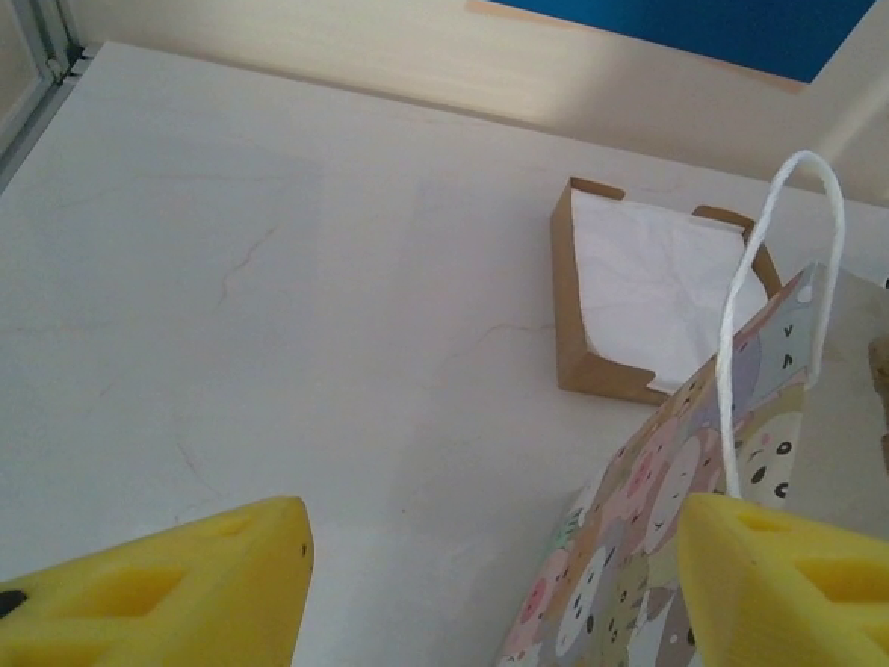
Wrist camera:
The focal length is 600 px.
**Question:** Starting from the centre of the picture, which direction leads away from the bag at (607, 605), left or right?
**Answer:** left

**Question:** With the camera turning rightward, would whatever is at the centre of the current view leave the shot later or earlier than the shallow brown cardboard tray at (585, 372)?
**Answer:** earlier

